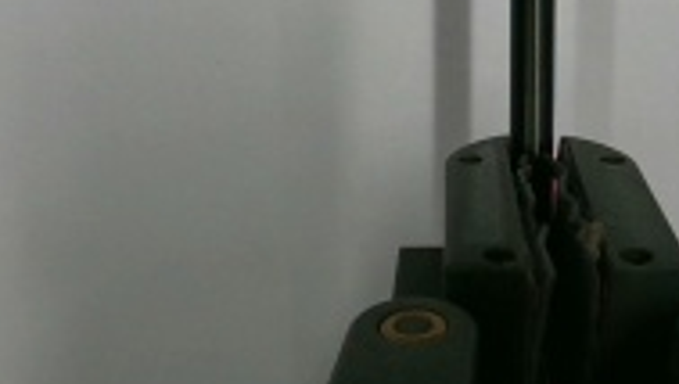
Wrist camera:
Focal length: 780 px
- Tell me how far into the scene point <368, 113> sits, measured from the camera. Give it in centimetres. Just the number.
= 14
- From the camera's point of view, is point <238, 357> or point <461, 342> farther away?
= point <238, 357>
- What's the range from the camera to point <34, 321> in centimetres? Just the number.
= 15
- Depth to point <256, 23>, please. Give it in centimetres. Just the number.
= 14
